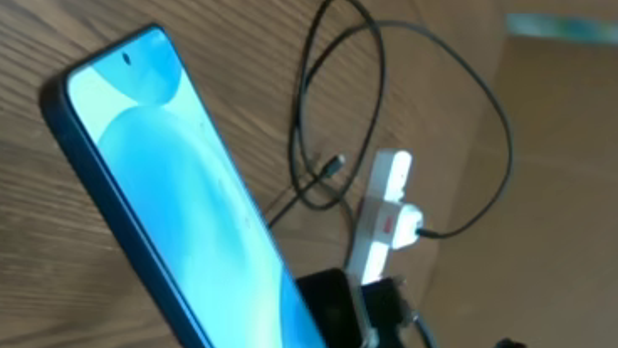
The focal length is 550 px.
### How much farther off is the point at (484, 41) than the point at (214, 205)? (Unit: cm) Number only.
75.2

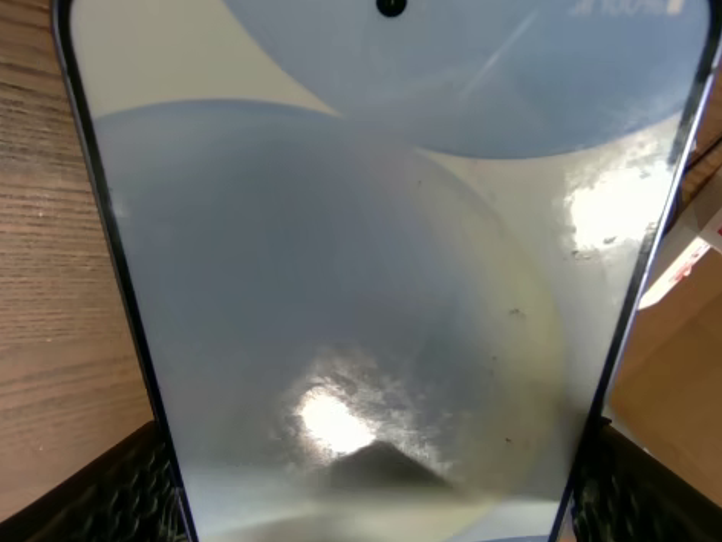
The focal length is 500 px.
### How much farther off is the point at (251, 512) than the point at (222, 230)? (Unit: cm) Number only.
2.7

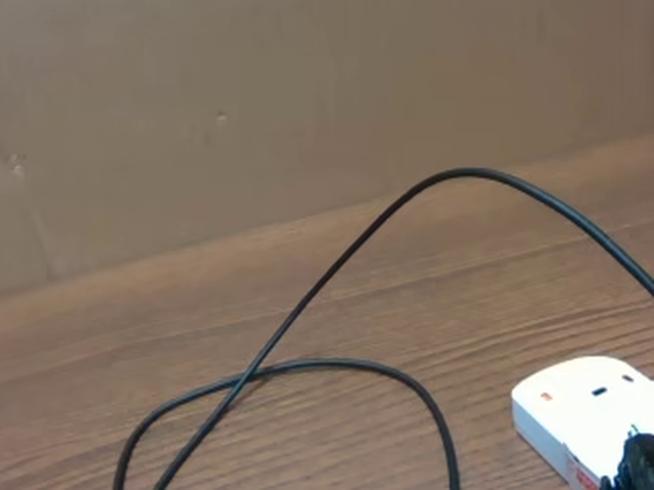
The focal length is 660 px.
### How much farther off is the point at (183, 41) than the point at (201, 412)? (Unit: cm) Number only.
15.3

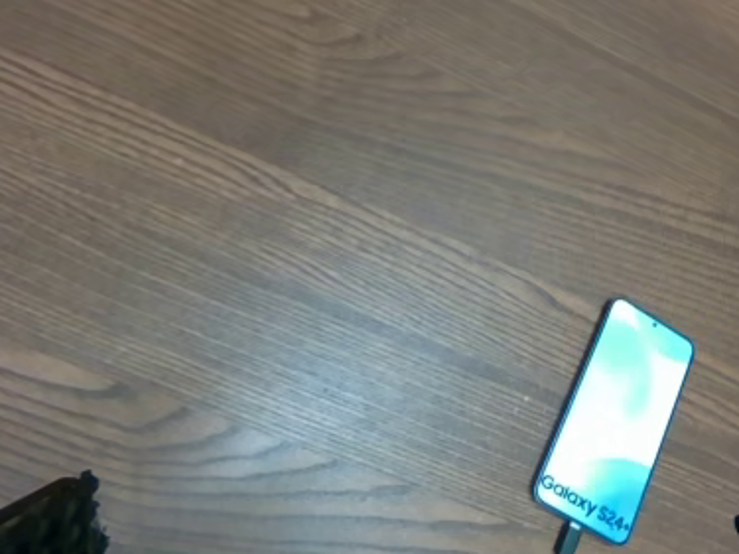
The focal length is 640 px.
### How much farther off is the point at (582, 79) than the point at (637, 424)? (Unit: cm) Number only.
7.2

